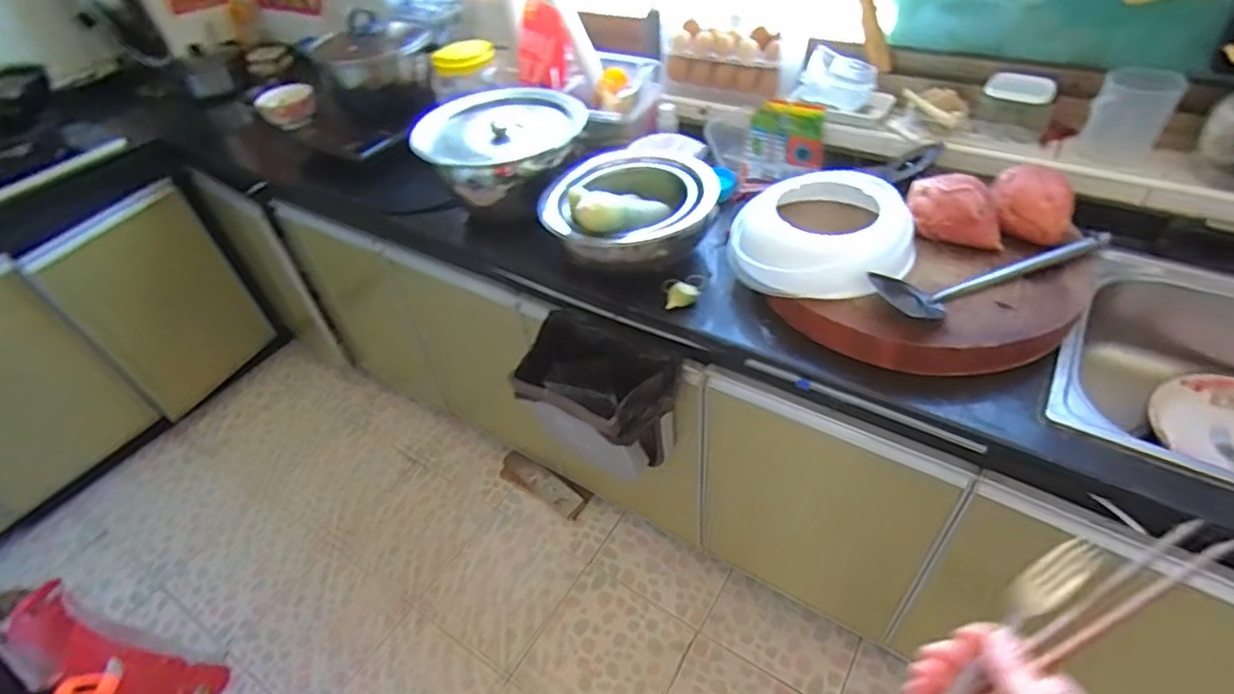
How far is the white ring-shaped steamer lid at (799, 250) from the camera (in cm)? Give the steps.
Edge pixels: (728, 236), (914, 236)
Real span: about 26.2 cm
Apparent span = 914 - 728 = 186 px
Focal length: about 610 px
Distance = focal length * real span / apparent span = 610 * 26.2 / 186 = 85.9 cm
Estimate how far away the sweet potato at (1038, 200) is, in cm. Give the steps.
Edge pixels: (991, 196), (1075, 196)
Real span: about 11.2 cm
Apparent span = 1075 - 991 = 84 px
Distance = focal length * real span / apparent span = 610 * 11.2 / 84 = 81.3 cm
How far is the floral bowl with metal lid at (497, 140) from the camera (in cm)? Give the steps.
Edge pixels: (444, 182), (578, 100)
Real span: about 29.3 cm
Apparent span = sqrt((578 - 444)^2 + (182 - 100)^2) = 157 px
Distance = focal length * real span / apparent span = 610 * 29.3 / 157 = 113.8 cm
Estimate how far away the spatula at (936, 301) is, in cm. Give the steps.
Edge pixels: (870, 281), (1111, 239)
Real span: about 30.8 cm
Apparent span = sqrt((1111 - 870)^2 + (281 - 239)^2) = 245 px
Distance = focal length * real span / apparent span = 610 * 30.8 / 245 = 76.7 cm
